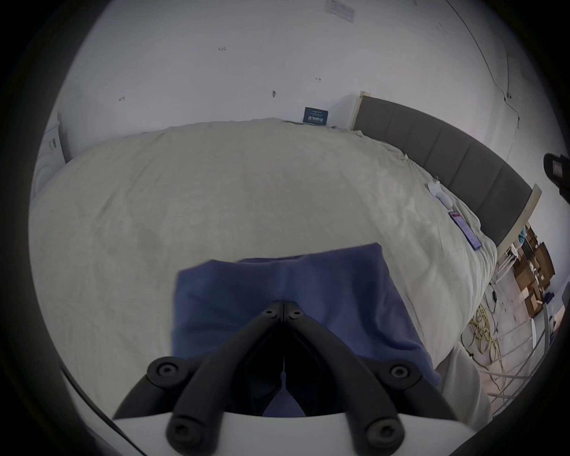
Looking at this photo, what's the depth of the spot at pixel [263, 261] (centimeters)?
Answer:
19.1 cm
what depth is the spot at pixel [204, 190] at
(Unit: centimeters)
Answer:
26.5 cm
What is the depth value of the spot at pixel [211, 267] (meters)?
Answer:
0.160 m
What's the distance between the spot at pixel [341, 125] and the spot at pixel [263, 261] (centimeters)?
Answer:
126.5 cm
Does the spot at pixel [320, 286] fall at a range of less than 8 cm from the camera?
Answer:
No
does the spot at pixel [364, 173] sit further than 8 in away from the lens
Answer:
Yes
